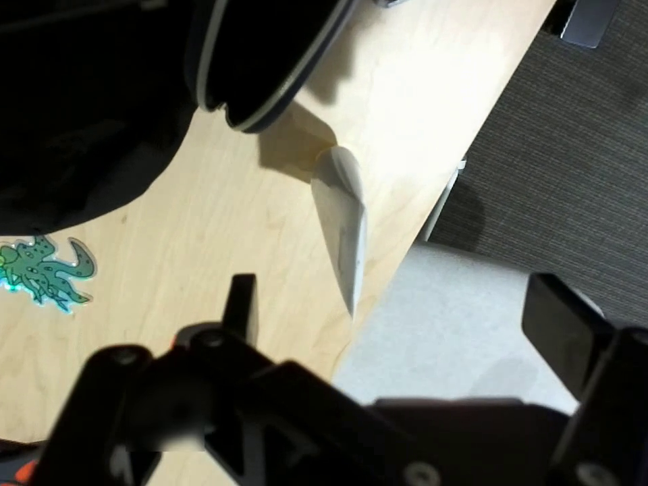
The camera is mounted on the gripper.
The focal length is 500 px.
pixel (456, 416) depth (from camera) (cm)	9.4
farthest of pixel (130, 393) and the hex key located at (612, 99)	Not in frame.
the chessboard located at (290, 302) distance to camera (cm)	Chessboard not found.
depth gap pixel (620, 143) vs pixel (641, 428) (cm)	103.3
